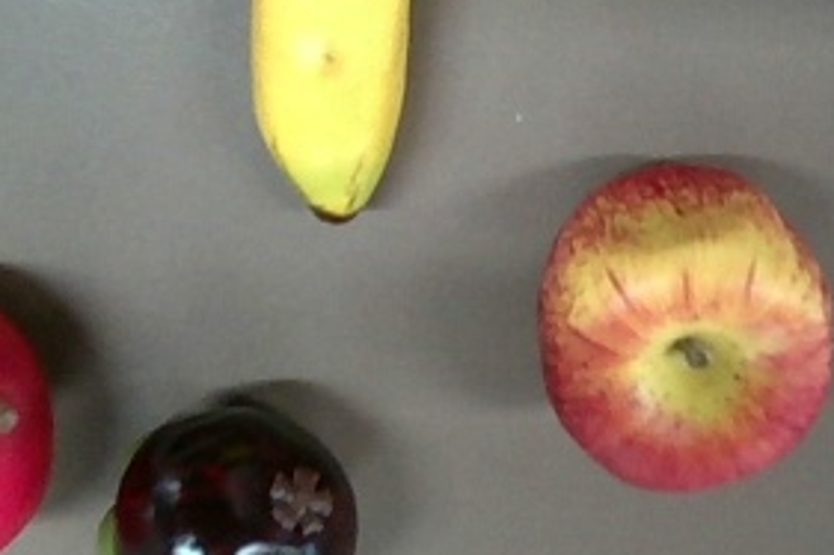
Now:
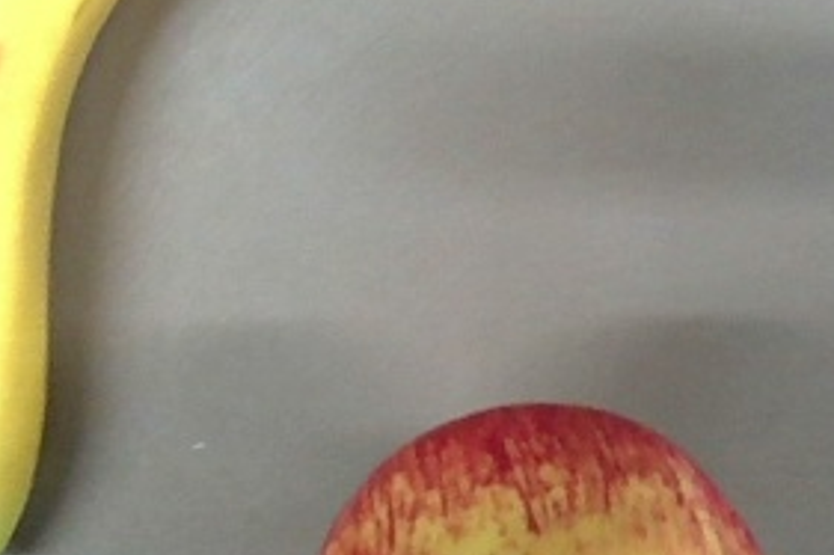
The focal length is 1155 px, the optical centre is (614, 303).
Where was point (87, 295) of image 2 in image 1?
out of view
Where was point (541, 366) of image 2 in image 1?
[812, 54]
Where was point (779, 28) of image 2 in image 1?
out of view
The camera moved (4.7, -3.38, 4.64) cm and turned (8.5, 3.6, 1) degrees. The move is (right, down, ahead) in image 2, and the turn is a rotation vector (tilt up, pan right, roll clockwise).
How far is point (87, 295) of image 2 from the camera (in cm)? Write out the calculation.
Match in image 1: out of view, so can't triangulate
Depth by eye ≈ 24.0 cm
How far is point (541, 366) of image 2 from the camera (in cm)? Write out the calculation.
Match in image 1: (812, 54)
Lens distortion: small
Without the rotation = (812, 54) rotated by (-8.5, -3.6, -1) degrees = (732, 228)
Disparity in x = 732 - 541 = 191 px
Pixels from centre = 732 - 614 = 118 px
Depth = (focal length * move right - pixels from centre * move ahead) / disparity = (1155 * 4.7 - 118 * 4.64) / 191 = (5428.5 - 547.52) / 191 = 4880.98 / 191 = 25.6 cm
